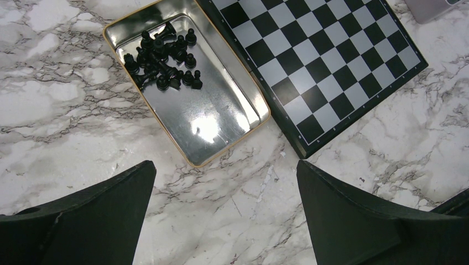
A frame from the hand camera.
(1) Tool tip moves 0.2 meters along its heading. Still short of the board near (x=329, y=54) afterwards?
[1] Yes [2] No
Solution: [1]
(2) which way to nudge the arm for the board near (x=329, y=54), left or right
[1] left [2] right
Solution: [2]
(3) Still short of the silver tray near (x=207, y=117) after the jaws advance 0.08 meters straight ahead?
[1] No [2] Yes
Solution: [2]
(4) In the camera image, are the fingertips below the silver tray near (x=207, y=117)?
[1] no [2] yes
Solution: [2]
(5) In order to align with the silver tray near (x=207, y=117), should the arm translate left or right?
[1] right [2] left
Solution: [2]
